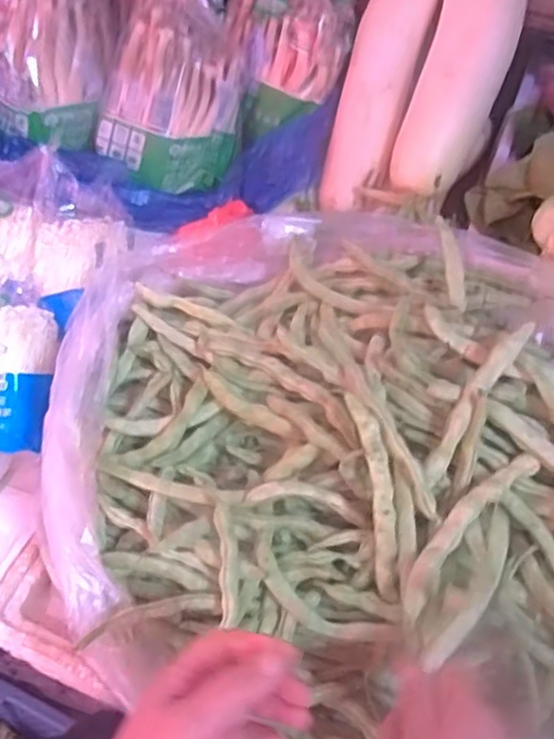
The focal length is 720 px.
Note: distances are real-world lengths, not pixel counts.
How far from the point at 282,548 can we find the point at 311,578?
32 mm

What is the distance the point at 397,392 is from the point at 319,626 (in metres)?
0.192

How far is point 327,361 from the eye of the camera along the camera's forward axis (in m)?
0.589

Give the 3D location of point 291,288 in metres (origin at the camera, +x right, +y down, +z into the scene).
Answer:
(0.012, -0.073, 0.669)

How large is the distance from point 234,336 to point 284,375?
0.063 m

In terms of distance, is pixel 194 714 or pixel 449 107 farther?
pixel 449 107

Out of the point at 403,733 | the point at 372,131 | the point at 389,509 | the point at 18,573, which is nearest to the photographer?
the point at 403,733

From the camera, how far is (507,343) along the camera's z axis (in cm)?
54.8

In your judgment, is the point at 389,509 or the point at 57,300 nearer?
the point at 389,509

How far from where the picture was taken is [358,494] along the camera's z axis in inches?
22.41

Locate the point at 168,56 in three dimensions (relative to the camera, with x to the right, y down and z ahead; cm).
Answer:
(-11.4, -32.4, 77.1)

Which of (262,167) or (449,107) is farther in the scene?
(262,167)

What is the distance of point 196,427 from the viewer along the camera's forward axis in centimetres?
62.1

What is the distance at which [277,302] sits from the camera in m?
0.667

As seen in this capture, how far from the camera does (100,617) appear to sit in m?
0.508

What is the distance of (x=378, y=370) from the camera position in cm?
58.2

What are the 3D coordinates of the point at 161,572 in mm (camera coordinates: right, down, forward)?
(-89, 156, 539)

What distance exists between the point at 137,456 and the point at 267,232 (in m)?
0.233

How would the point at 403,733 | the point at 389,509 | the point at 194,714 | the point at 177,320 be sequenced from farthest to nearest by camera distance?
the point at 177,320 > the point at 389,509 > the point at 403,733 > the point at 194,714

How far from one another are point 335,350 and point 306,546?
0.162 meters

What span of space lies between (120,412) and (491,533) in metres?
0.333

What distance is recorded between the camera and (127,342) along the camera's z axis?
25.85 inches

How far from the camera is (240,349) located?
2.052ft
